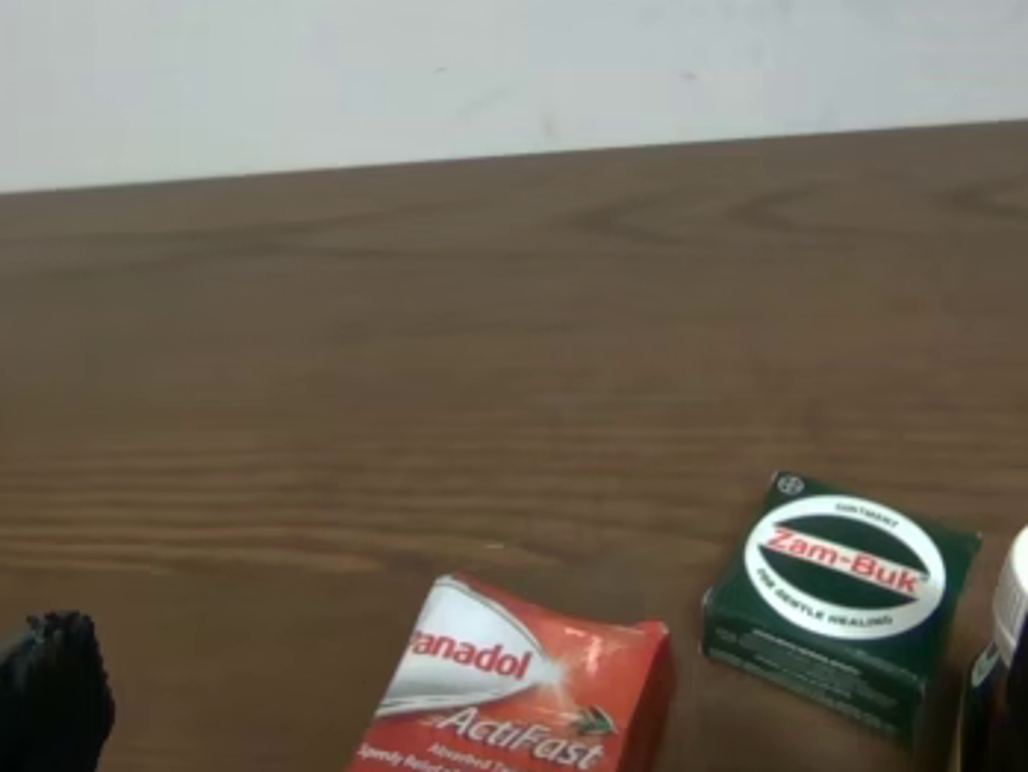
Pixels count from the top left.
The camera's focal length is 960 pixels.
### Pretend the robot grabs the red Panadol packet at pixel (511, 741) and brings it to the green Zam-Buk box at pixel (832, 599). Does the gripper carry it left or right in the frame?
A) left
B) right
B)

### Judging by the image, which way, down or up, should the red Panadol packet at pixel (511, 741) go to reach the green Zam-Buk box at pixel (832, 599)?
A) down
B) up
B)

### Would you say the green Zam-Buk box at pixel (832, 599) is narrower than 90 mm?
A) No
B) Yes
B)

